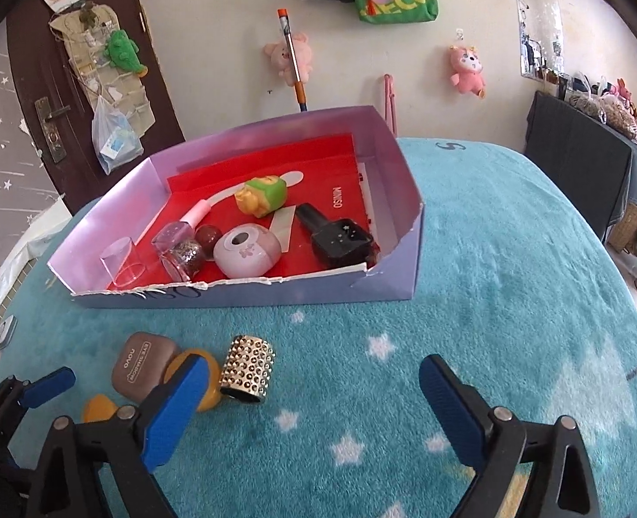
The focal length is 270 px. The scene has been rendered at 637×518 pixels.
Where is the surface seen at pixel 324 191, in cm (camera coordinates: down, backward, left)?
(-6.6, -25.7, -0.6)

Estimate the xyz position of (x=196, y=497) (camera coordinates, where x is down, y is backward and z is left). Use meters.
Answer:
(0.118, -0.084, 0.062)

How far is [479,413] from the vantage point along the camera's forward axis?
0.199ft

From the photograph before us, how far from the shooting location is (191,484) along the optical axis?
0.090m

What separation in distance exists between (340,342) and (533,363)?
116 millimetres

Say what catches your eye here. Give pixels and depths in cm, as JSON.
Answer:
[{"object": "studded cylinder", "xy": [247, 375], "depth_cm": 11.4}, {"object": "box", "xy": [404, 279], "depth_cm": 14.0}, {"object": "blanket", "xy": [509, 283], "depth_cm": 14.8}]

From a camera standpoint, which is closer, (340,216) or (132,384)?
(132,384)

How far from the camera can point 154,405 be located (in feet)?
0.214

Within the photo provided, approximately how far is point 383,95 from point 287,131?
3.202ft

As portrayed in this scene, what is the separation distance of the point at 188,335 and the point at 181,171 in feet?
0.844

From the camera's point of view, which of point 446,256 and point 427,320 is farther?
point 446,256

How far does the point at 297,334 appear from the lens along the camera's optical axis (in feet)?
0.497

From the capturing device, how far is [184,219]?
24.2 centimetres

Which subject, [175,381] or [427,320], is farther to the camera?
[427,320]

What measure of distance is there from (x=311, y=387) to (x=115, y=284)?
215 millimetres

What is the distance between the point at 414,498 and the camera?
7.6 centimetres

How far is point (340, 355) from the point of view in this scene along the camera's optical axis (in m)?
0.137

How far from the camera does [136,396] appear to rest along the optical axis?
4.58 inches
